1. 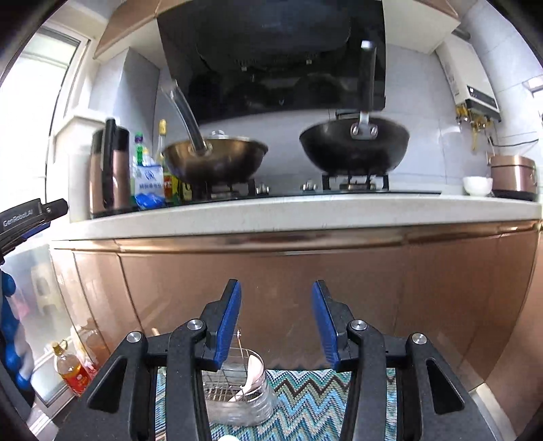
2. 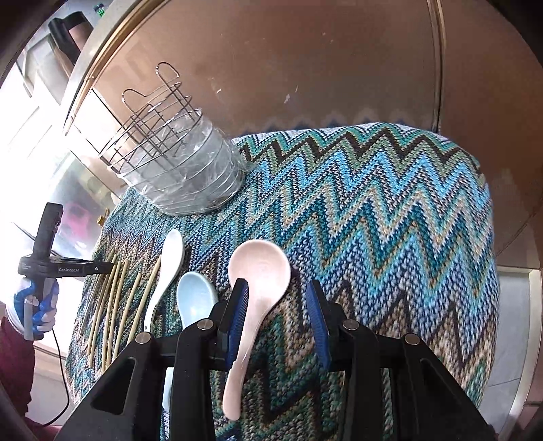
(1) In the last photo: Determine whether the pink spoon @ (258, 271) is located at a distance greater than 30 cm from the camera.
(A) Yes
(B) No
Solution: B
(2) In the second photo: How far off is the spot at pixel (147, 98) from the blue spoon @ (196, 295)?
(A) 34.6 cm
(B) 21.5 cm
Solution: A
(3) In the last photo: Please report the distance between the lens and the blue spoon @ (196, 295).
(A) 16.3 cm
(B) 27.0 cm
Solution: A
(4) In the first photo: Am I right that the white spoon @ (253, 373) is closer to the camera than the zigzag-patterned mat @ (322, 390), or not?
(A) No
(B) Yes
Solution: B
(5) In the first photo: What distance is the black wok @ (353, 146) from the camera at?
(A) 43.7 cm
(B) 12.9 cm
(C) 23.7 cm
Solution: A
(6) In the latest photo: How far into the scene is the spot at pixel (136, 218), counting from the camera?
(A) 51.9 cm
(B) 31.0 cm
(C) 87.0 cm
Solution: B
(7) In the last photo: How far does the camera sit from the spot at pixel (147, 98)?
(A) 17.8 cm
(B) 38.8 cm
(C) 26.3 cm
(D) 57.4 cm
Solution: C
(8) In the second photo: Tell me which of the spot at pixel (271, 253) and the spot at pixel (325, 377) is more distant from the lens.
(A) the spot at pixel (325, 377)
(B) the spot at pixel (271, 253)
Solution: B
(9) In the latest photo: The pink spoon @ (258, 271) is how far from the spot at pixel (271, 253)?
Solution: 1.8 cm
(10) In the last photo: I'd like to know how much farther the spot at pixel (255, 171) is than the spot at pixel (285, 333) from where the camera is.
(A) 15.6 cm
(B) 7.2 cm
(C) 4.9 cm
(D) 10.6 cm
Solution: D
